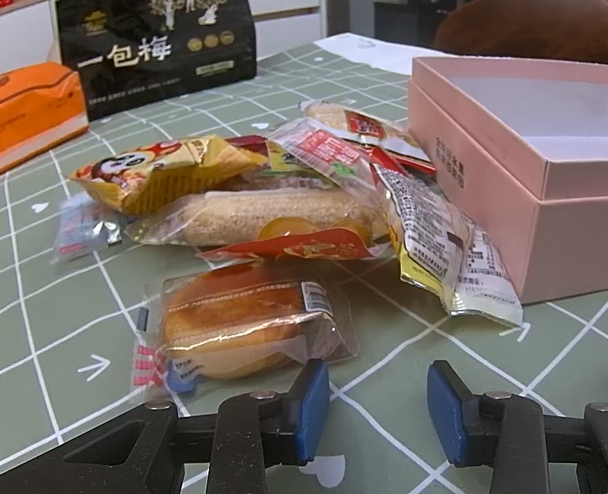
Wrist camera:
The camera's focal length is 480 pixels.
How far do you reckon the spot at (233, 492) is from the spot at (339, 439)? I need it in centimetres. -> Approx. 9.0 centimetres.
What's the camera's distance to the spot at (233, 492)? I need it in centimetres. -> Approx. 6.7 centimetres.
hey which is further back, the spot at (494, 328) or the spot at (583, 451) -> The spot at (494, 328).
How far does the camera sit from the spot at (210, 54)? I need it in centimetres. -> Approx. 54.2 centimetres.
Distance of the spot at (494, 328) relative to the spot at (68, 406)? I need it in centimetres. -> Approx. 17.8 centimetres.
Does the camera see the spot at (313, 25) at a greater distance than the spot at (339, 439)? -> Yes.
Need depth of the spot at (68, 406) from the camera. I need it in centimetres. -> Approx. 17.0 centimetres.
